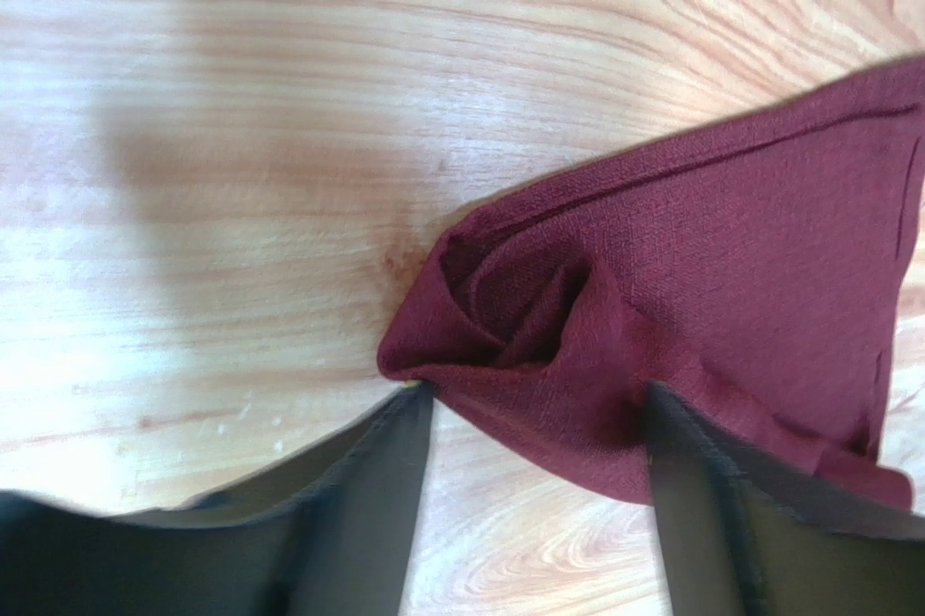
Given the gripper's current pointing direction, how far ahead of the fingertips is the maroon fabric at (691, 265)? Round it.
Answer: Roughly 0.05 m.
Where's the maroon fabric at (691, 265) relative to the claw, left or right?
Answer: Right.
